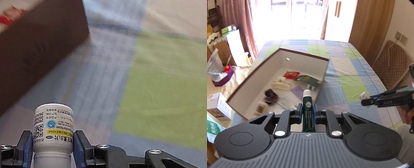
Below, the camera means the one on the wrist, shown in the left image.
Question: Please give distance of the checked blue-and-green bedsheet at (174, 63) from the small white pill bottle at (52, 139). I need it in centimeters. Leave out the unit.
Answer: 26.1

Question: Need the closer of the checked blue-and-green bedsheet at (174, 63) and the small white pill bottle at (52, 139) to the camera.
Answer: small white pill bottle

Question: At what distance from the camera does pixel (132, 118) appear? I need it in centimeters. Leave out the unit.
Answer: 30.4

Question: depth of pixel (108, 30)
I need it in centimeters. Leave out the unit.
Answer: 39.3

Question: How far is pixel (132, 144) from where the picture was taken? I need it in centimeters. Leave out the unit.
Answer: 28.5

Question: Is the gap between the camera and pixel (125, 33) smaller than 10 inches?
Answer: No

